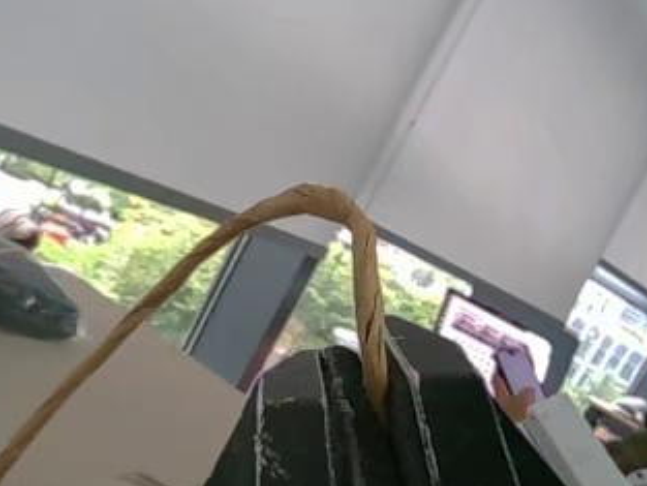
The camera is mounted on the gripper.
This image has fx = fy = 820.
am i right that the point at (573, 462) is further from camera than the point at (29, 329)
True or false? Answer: False.
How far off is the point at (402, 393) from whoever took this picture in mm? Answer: 74 mm.
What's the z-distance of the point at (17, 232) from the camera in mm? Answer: 1109 mm.
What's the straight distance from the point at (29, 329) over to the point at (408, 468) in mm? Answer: 637 mm.
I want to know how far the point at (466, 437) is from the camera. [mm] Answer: 69 mm.
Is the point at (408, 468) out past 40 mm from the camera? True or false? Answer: True.
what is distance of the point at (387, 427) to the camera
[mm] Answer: 73 mm.
